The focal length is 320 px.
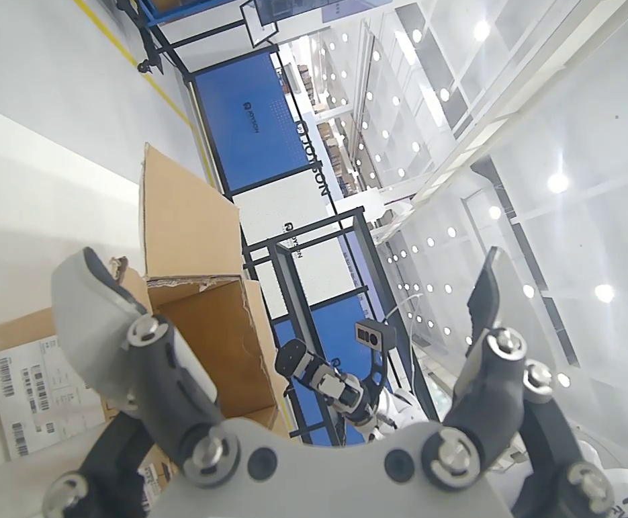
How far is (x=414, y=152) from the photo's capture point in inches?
222.92

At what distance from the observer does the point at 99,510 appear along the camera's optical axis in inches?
2.67

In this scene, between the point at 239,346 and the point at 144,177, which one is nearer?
the point at 144,177

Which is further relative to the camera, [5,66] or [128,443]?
[5,66]

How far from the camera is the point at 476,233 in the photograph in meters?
5.432

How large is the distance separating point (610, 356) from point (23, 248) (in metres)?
5.910

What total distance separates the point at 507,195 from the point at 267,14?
14.322 feet

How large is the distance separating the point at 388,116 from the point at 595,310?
437.3 centimetres

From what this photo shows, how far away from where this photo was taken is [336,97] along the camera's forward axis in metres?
5.356

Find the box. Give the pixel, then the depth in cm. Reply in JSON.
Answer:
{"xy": [191, 254], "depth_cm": 36.5}

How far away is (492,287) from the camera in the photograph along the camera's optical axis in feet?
0.333

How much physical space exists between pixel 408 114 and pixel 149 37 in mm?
4216

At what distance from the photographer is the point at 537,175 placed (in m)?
4.342

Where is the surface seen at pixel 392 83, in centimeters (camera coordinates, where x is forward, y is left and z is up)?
(527.8, -135.4, 303.1)

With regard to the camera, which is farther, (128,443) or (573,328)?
(573,328)

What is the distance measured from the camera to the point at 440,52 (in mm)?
4512

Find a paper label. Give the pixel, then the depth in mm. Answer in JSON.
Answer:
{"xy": [37, 387], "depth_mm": 274}

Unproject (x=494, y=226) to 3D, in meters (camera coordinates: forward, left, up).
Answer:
(5.248, -3.062, 0.541)

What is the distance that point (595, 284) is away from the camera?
4086mm
